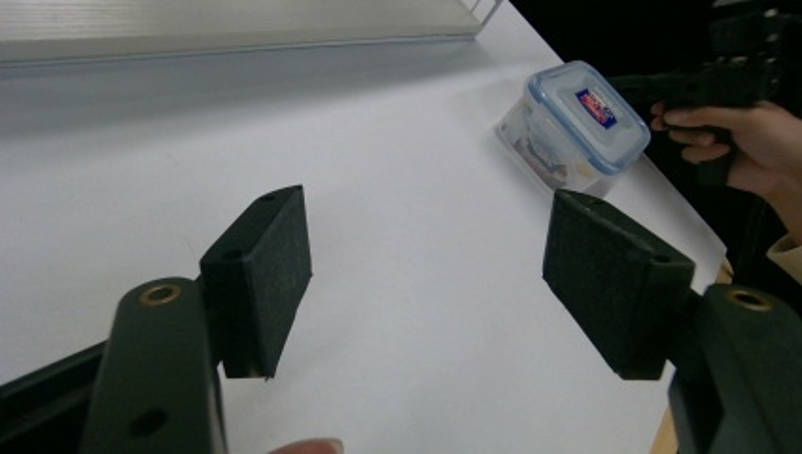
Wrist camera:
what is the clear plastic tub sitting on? it's sitting on the white table surface, near the edge.
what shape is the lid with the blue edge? it's roughly square with rounded corners.
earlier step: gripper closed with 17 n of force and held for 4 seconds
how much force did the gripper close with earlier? 17 n
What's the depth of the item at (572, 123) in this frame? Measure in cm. about 28.2 centimetres
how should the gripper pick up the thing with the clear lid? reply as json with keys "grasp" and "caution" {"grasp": "close the jaws on two opposite sides of the body, below the lid", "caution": "squeeze gently and keep clear of the person's hand nearby"}
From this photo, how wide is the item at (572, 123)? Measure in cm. about 8.8 centimetres
